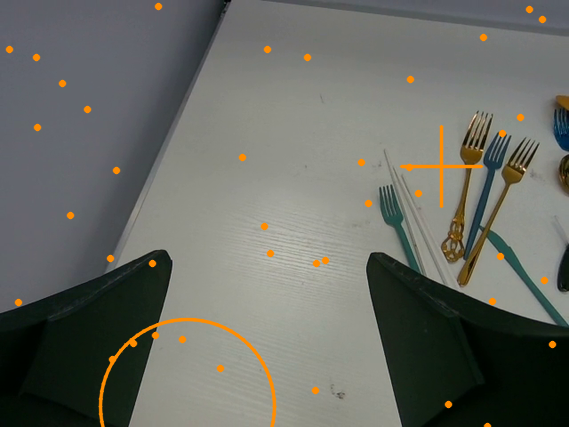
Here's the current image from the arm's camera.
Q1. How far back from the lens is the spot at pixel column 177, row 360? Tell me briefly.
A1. About 369mm from the camera.

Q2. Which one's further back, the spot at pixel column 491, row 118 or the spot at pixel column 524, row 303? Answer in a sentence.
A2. The spot at pixel column 491, row 118 is the farther one.

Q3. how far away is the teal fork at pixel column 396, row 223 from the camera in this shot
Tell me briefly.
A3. Depth: 413mm.

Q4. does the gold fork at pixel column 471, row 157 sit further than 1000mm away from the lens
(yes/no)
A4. No

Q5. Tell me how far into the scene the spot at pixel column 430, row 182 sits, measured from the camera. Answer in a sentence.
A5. It's 432mm away.

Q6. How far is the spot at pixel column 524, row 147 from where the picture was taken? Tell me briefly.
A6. Close to 441mm.

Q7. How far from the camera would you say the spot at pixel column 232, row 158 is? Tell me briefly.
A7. Close to 465mm.

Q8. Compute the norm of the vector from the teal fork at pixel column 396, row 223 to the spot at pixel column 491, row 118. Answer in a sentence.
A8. That's roughly 206mm.

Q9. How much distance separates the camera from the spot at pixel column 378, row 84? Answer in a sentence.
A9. The depth is 498mm.

